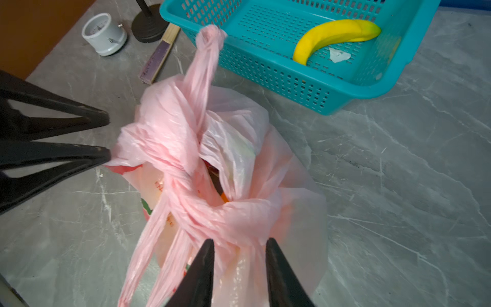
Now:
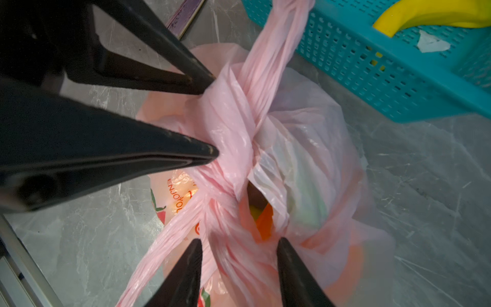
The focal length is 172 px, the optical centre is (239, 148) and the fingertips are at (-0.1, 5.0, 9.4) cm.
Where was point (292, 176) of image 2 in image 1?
[225, 144]
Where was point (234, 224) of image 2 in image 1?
[190, 196]
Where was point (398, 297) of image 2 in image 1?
[352, 249]
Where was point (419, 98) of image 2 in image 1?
[324, 94]
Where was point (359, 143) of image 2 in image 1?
[302, 136]
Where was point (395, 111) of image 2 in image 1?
[319, 107]
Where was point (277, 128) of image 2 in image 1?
[210, 116]
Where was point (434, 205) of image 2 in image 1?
[364, 171]
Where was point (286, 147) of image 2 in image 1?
[218, 127]
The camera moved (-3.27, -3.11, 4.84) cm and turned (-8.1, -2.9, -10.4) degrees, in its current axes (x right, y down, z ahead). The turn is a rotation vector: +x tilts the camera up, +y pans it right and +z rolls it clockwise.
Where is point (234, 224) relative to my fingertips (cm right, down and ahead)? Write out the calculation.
Match in image 1: (190, 196)
Lens distortion: small
With the camera's turn undone = (190, 196) rotated by (8.1, 2.9, 10.4) degrees = (195, 162)
Parallax in y = 162 - 224 = -62 px
Pixels from centre = 162 - 148 = 14 px
Depth = (focal length · move down - pixels from centre · move ahead) / parallax = (172 · (-3.11) - 14 · 4.84) / (-62) = (-534.92 - 67.76) / (-62) = -602.68 / (-62) = 9.7 cm
Right of the camera ≈ -0.3 cm
Down from the camera ≈ 4.0 cm
From the fingertips = (right, down, depth) - fingertips = (-0.3, 4.0, 9.7) - (-0.1, 5.0, 9.4) = (-0.2, -1.0, 0.3) cm
Between the fingers? maybe
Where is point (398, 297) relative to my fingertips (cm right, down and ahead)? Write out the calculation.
Match in image 1: (352, 249)
Lens distortion: small
With the camera's turn undone = (352, 249) rotated by (8.1, 2.9, 10.4) degrees = (338, 239)
Parallax in x = 338 - 398 = -60 px
Pixels from centre = 338 - 239 = 99 px
Depth = (focal length · move right - pixels from centre · move ahead) / parallax = (172 · (-3.27) - 99 · 4.84) / (-60) = (-562.44 - 479.16) / (-60) = -1041.6 / (-60) = 17.4 cm
Right of the camera ≈ 16.1 cm
Down from the camera ≈ 14.1 cm
From the fingertips = (right, down, depth) - fingertips = (16.1, 14.1, 17.4) - (-0.1, 5.0, 9.4) = (16.2, 9.1, 8.0) cm
Between the fingers? no
